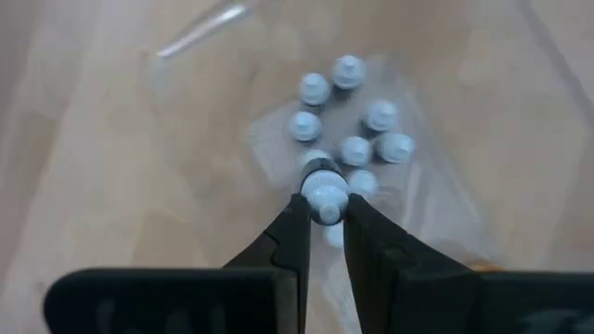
Input: How far does the surface at (x=69, y=136) sit from the surface at (x=392, y=72)?
Output: About 25.1 cm.
Input: Estimate how far from the lens the surface at (x=151, y=56) is.
Output: About 23.2 cm.
Input: At what distance from the camera does the surface at (x=392, y=72) appear?
Output: About 21.6 cm.
Input: In this picture, how far from the camera is the surface at (x=354, y=44)?
Output: About 22.0 cm.
Input: How far away from the viewer does the surface at (x=186, y=237) sit?
Output: About 22.3 cm.
Input: Depth reading at the surface at (x=133, y=251)?
Output: About 22.5 cm.
Input: Work out how far the surface at (x=69, y=136) is from the camera's viewpoint.
Output: About 23.3 cm.
